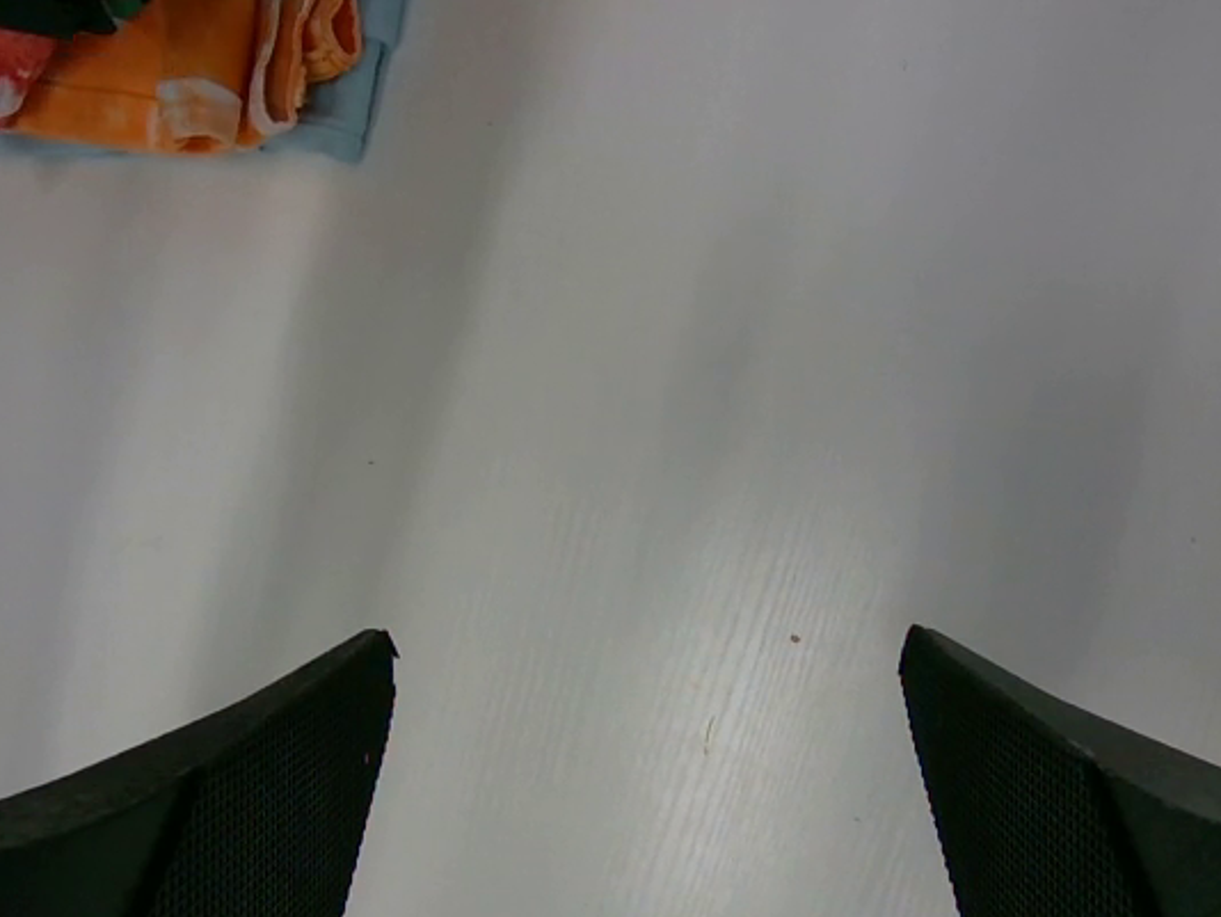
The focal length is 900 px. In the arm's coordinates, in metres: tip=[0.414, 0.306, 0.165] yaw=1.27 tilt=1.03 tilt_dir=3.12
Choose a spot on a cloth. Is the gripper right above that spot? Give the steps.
Cloth: at (209, 72)
Going straight down, the gripper lands at: (842, 636)
Error right in the picture ≈ -0.216 m
Error up in the picture ≈ 0.211 m
Picture right, in the arm's axes = (cos(yaw), sin(yaw)) = (cos(1.27), sin(1.27)) = (0.296, 0.955)
Picture up, in the arm's axes = (-sin(yaw), cos(yaw)) = (-0.955, 0.296)
Move = error right × picture right + error up × picture up = -0.216 × (0.296, 0.955) + 0.211 × (-0.955, 0.296) = (-0.265, -0.144) m
New position = tip + move = (0.414, 0.306) + (-0.265, -0.144) = (0.149, 0.162) m
Length of the move = √((-0.265)² + (-0.144)²) = 0.302 m
Lined up (within 0.02 m)? 0.302 ≥ 0.02, so no
